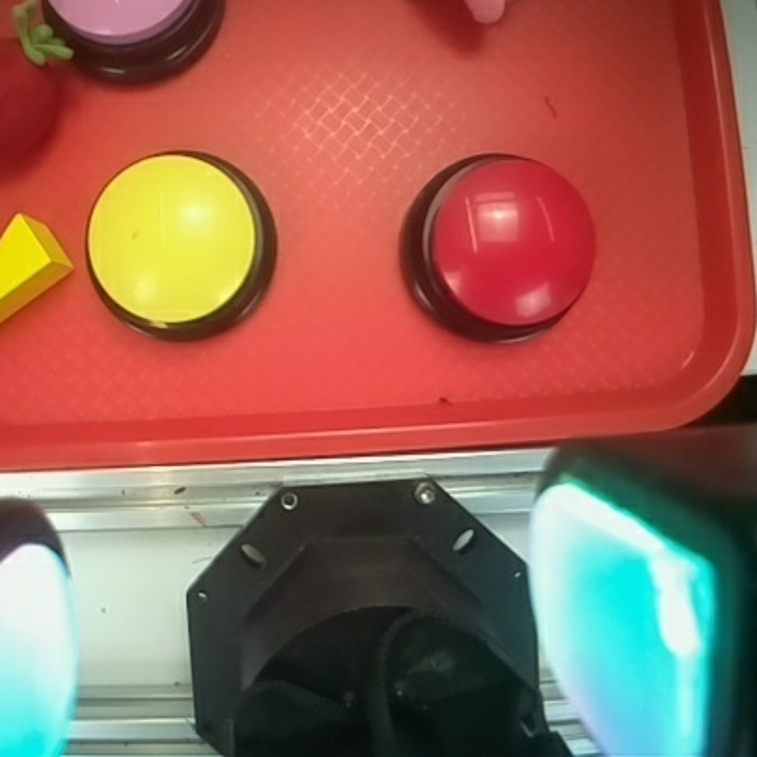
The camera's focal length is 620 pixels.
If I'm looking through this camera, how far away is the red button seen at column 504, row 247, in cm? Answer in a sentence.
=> The depth of the red button seen at column 504, row 247 is 26 centimetres.
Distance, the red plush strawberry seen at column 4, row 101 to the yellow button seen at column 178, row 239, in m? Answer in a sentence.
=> The distance separating the red plush strawberry seen at column 4, row 101 and the yellow button seen at column 178, row 239 is roughly 0.11 metres.
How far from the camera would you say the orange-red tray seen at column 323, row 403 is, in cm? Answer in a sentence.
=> The camera is separated from the orange-red tray seen at column 323, row 403 by 29 centimetres.
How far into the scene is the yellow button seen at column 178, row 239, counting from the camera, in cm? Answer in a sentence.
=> In camera coordinates, the yellow button seen at column 178, row 239 has a depth of 26 centimetres.
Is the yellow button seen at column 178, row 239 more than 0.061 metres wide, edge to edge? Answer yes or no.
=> yes
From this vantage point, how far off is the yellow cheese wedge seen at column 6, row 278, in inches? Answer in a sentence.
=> The yellow cheese wedge seen at column 6, row 278 sits 11 inches from the camera.
